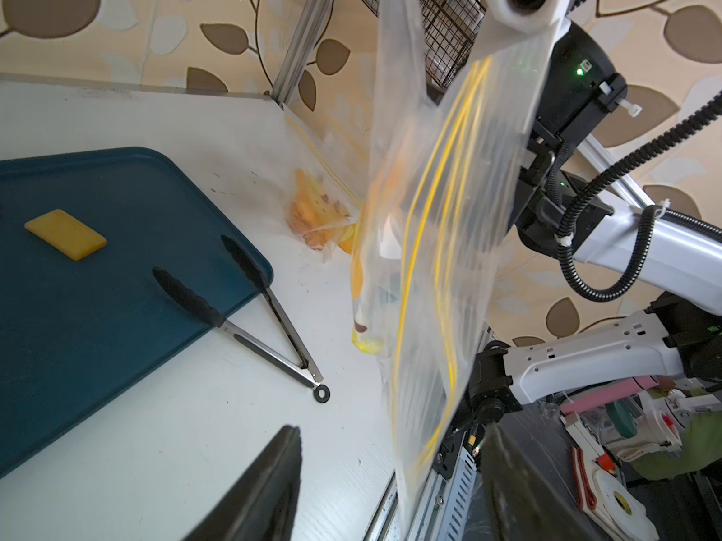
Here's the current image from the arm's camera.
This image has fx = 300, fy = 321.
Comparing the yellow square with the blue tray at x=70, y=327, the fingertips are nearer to the blue tray.
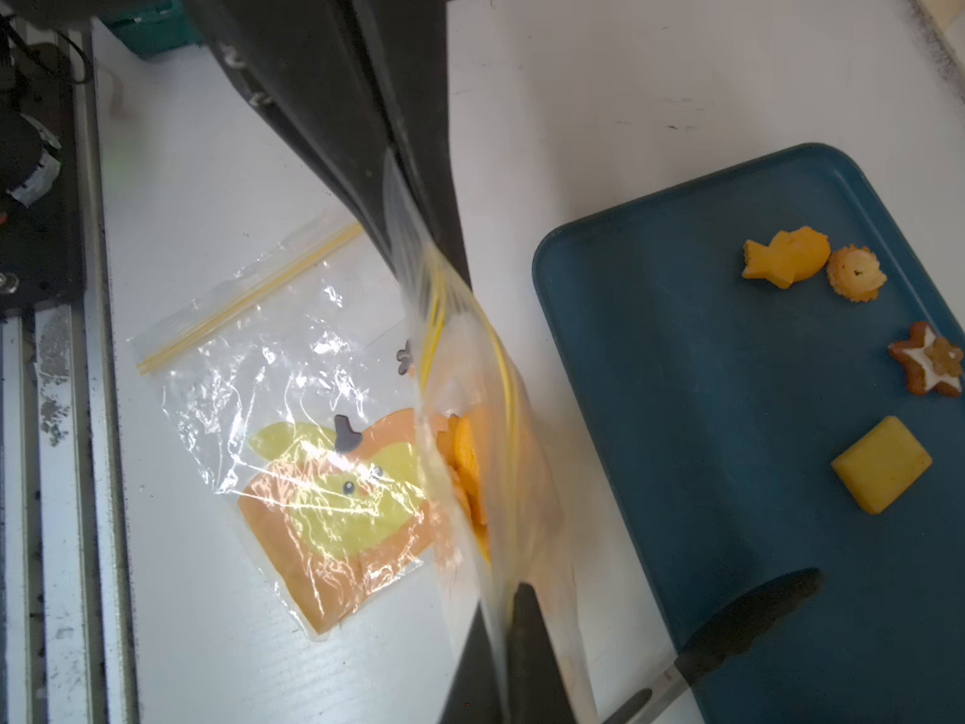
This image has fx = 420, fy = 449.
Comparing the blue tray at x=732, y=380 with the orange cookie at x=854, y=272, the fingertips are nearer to the blue tray.
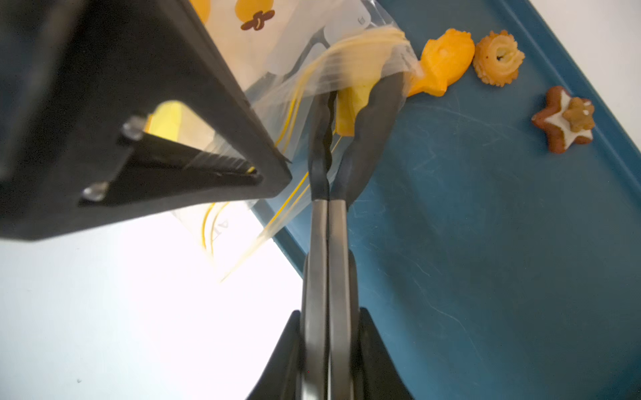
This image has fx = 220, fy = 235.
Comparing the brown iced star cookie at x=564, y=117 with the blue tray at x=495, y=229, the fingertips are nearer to the blue tray.
